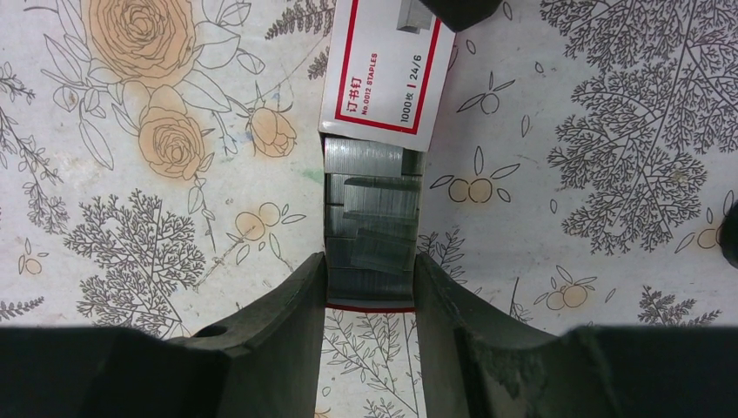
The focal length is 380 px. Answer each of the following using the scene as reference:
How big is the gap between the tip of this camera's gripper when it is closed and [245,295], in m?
0.058

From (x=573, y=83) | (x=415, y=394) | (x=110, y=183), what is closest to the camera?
(x=573, y=83)

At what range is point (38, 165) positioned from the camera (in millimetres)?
149

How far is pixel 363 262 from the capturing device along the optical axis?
13.6 cm

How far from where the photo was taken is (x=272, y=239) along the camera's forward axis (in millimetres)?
153

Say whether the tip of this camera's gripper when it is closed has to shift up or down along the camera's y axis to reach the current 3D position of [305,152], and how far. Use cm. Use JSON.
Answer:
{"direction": "up", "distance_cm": 4.1}

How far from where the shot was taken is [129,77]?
0.136 m

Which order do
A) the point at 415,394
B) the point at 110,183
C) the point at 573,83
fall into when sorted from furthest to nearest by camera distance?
1. the point at 415,394
2. the point at 110,183
3. the point at 573,83

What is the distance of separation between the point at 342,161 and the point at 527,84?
0.069 metres

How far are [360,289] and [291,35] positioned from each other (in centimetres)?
9.3

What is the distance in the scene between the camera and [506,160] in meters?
0.138

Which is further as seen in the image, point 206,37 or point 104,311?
point 104,311

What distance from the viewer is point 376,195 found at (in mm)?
129

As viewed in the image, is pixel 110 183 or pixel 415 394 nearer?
pixel 110 183

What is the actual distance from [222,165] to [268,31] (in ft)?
0.169

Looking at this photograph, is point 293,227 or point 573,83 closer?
point 573,83

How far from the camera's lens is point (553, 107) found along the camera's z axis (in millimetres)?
131

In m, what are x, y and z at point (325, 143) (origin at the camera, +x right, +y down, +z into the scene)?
(-0.016, -0.023, 0.126)

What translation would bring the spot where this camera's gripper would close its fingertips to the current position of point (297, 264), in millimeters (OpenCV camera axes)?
(-30, 3, 7)

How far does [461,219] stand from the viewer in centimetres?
14.6

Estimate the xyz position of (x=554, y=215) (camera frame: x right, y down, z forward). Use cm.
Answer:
(7.0, 0.1, 14.3)

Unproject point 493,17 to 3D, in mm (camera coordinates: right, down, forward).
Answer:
(40, -65, 124)

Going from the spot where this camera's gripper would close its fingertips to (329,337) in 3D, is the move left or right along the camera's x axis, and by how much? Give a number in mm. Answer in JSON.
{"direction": "left", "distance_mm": 18}

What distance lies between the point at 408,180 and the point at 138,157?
10.6 centimetres

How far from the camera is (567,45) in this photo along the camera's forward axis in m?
0.125

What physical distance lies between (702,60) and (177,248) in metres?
0.205

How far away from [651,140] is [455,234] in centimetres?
7.7
